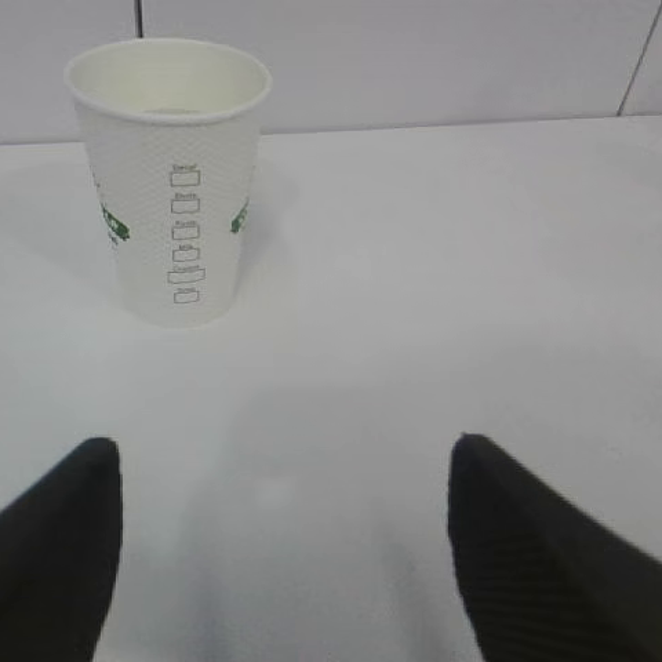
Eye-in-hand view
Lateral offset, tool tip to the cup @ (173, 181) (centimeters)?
The side offset from the fingertips to the cup @ (173, 181) works out to 4.6cm left.
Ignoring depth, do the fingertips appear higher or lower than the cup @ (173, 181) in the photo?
In the photo, the fingertips appear lower than the cup @ (173, 181).
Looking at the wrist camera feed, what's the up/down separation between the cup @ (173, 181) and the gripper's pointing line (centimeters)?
The end-effector-frame vertical offset from the gripper line to the cup @ (173, 181) comes out to 2.6cm up.
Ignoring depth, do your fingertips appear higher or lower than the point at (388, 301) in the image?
In the image, the fingertips appear lower than the point at (388, 301).
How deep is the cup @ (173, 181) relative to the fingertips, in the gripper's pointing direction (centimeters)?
Along the tool axis, the cup @ (173, 181) sits beyond the tool tip by 17.4cm.
